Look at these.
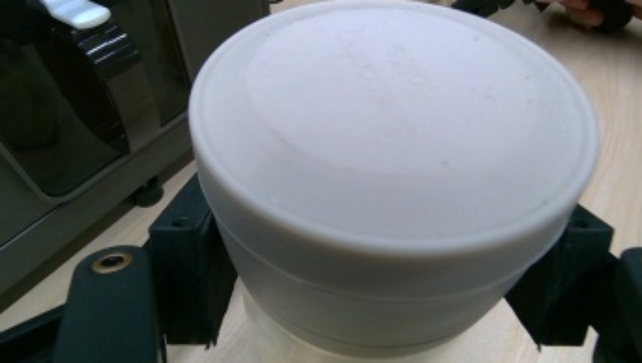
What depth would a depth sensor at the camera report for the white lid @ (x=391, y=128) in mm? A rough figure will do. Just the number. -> 54
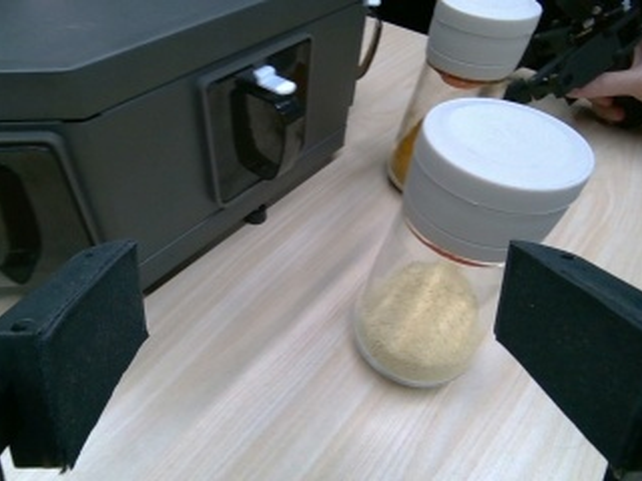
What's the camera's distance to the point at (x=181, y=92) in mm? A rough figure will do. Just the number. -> 157
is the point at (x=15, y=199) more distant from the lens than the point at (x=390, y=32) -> no
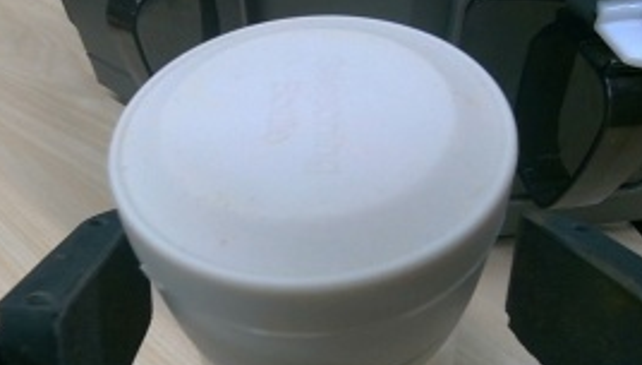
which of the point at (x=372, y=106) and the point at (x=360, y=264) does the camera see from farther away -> point at (x=372, y=106)
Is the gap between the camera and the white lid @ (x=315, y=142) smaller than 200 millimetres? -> yes
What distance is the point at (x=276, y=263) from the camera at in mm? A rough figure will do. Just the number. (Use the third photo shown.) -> 75
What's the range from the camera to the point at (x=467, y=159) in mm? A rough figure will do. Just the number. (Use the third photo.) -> 80
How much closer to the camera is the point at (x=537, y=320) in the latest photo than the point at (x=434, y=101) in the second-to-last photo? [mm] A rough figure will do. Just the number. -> 133
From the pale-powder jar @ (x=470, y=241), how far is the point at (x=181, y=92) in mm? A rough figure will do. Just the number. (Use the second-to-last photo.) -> 112
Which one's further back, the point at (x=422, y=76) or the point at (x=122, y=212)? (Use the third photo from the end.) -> point at (x=122, y=212)
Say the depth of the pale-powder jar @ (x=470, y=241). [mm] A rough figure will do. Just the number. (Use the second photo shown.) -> 132
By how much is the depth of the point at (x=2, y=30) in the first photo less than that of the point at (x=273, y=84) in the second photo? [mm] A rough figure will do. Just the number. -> 54
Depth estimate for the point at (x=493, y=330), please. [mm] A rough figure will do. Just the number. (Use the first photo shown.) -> 173
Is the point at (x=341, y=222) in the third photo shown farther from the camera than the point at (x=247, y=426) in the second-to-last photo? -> no
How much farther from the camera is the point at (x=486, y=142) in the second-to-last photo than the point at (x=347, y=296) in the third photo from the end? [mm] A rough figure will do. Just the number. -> 75
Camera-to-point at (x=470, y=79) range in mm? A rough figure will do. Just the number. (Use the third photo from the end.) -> 62
